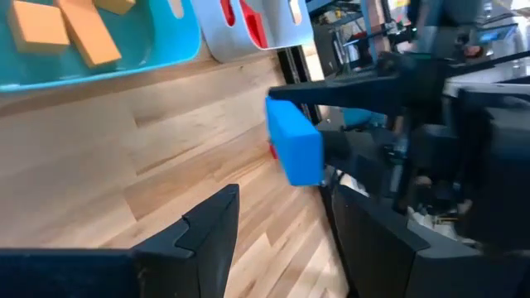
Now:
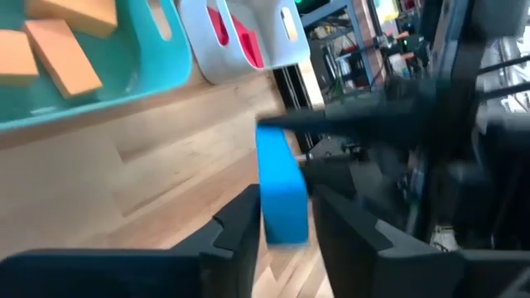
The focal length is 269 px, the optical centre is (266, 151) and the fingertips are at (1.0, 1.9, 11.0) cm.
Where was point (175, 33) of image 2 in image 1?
[186, 11]
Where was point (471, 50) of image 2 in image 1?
[447, 34]
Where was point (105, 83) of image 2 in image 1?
[124, 55]
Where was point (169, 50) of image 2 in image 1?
[181, 27]
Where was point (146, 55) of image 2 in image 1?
[160, 31]
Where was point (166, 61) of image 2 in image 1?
[177, 37]
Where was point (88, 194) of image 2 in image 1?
[107, 153]
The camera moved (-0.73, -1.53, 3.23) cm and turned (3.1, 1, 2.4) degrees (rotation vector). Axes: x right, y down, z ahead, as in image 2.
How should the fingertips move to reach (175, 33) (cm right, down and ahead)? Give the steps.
In image 1: (186, 11)
Lens distortion: small
Corrected for the turn = (186, 11) rotated by (-3.1, -1, -2.4) degrees = (178, 32)
Disparity in x = 178 - 175 = 3 px, too small to triangulate
Depth: about 25.1 cm
Right of the camera = (x - centre x) * depth / focal length = (175 - 266) * 25.1 / 269 = -8.5 cm
Down from the camera = (y - centre y) * depth / focal length = (33 - 151) * 25.1 / 269 = -11.0 cm
Offset = (right, down, depth) - fingertips = (-8.5, -11.0, 25.1) - (1.0, 1.9, 11.0) = (-9.5, -12.9, 14.1) cm
Between the fingers? no
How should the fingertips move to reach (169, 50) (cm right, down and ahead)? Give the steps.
In image 1: (181, 27)
Lens distortion: small
Corrected for the turn = (181, 27) rotated by (-3.1, -1, -2.4) degrees = (173, 47)
Disparity in x = 173 - 169 = 4 px, too small to triangulate
Depth: about 25.7 cm
Right of the camera = (x - centre x) * depth / focal length = (169 - 266) * 25.7 / 269 = -9.3 cm
Down from the camera = (y - centre y) * depth / focal length = (50 - 151) * 25.7 / 269 = -9.6 cm
Offset = (right, down, depth) - fingertips = (-9.3, -9.6, 25.7) - (1.0, 1.9, 11.0) = (-10.3, -11.5, 14.7) cm
Between the fingers? no
